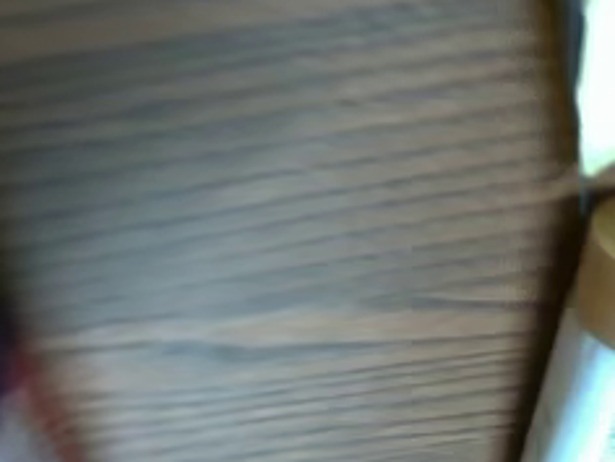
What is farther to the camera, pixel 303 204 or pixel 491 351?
pixel 491 351

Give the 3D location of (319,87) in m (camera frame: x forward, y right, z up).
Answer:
(0.203, 0.003, 0.033)

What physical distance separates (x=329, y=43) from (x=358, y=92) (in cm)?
1.4

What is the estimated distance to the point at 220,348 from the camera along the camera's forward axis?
233 mm

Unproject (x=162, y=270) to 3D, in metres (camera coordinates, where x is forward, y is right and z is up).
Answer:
(0.218, -0.034, -0.010)

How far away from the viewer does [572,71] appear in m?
0.194

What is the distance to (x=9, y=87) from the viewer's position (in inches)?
7.57

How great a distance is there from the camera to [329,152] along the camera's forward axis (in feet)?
0.693

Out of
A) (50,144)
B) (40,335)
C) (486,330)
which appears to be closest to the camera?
(50,144)

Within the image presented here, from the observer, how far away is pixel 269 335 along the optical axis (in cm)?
23.4

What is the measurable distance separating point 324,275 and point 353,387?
1.58 inches

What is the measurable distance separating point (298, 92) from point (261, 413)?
0.094 m

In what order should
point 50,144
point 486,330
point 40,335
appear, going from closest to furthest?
point 50,144
point 40,335
point 486,330

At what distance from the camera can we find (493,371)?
0.255 metres

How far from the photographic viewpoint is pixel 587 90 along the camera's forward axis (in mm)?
193

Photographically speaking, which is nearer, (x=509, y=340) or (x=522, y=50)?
(x=522, y=50)

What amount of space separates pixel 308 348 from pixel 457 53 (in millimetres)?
90

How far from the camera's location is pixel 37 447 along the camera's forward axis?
0.202 meters

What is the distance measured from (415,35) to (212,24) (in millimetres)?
46

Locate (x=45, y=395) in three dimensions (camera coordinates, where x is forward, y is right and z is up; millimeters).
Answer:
(229, -63, -41)

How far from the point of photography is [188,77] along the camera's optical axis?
19.7cm

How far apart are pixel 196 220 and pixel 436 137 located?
2.44 inches

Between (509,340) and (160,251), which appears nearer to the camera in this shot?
(160,251)
